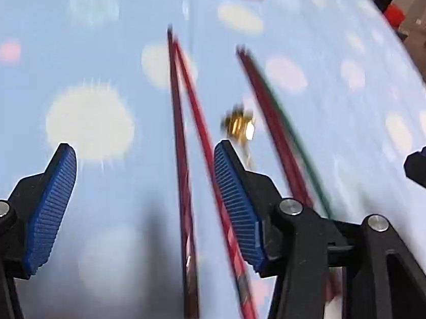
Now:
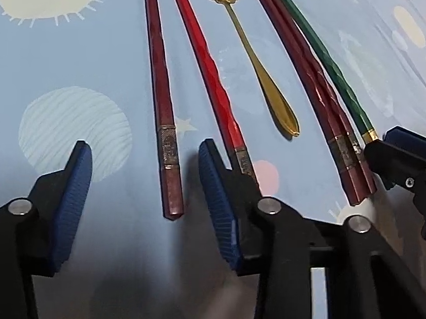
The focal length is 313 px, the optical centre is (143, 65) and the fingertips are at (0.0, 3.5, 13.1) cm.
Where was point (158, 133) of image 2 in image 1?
[183, 268]
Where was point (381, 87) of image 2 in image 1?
[363, 207]
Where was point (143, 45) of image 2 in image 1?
[174, 194]
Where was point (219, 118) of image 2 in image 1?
[229, 253]
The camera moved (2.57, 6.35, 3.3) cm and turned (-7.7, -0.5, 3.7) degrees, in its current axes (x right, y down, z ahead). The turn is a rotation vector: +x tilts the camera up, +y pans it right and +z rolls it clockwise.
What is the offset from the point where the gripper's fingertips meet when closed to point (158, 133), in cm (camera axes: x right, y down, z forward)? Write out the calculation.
Same point in image 1: (183, 268)
Lens distortion: too large to triangulate
Depth by eye ≈ 13.4 cm
Right of the camera = (x - centre x) * depth / focal length = (158 - 143) * 13.4 / 313 = 0.6 cm
Down from the camera = (y - centre y) * depth / focal length = (133 - 65) * 13.4 / 313 = 2.9 cm
Offset = (right, down, depth) - fingertips = (0.6, 2.9, 13.4) - (0.0, 3.5, 13.1) = (0.6, -0.6, 0.3) cm
Between the fingers? yes
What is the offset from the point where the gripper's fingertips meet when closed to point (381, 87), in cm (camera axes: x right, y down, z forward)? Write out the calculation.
Same point in image 1: (363, 207)
Lens distortion: too large to triangulate
Depth by eye ≈ 17.5 cm
Right of the camera ≈ 17.0 cm
Down from the camera ≈ 1.5 cm
Offset = (right, down, depth) - fingertips = (17.0, 1.5, 17.5) - (0.0, 3.5, 13.1) = (17.0, -2.0, 4.4) cm
Between the fingers? no
